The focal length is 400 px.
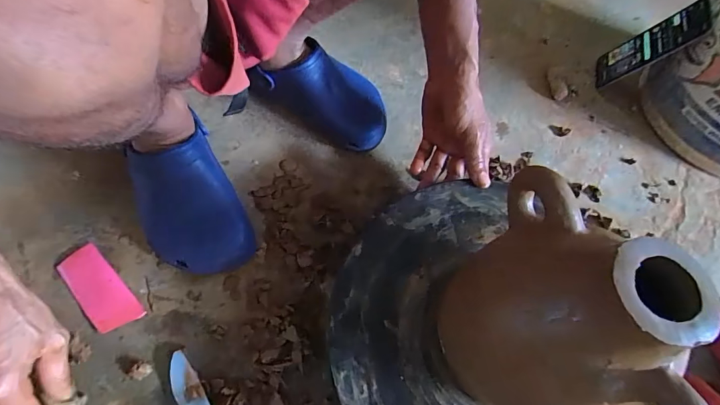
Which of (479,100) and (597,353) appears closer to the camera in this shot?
(597,353)

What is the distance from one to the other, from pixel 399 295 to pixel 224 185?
0.240 m

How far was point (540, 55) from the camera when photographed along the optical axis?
27.58 inches

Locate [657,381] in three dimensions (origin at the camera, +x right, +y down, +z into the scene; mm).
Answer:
(172, 104, 231)

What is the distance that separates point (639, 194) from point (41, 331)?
757mm

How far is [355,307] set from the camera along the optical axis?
0.380 m

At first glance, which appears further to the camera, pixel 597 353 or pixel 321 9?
pixel 321 9

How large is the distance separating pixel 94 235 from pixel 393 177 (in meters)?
0.377

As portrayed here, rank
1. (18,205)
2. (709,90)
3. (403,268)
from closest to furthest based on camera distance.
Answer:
(403,268), (18,205), (709,90)

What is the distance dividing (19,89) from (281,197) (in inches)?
15.65

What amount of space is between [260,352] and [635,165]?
61.9 cm

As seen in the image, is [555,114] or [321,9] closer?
[321,9]

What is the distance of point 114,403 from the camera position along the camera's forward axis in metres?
0.398

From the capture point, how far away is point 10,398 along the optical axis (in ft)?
1.027

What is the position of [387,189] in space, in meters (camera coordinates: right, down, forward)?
(0.037, -0.018, 0.543)

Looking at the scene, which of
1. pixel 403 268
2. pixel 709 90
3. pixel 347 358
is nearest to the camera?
pixel 347 358

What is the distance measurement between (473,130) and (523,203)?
0.144 metres

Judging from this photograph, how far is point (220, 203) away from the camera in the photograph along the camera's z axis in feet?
1.484

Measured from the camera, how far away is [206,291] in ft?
1.502

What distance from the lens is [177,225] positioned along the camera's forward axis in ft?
1.443

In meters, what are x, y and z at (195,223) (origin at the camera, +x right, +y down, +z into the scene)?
(-0.183, 0.024, 0.440)

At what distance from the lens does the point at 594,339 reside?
238mm

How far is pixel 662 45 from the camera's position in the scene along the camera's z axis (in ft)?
1.968
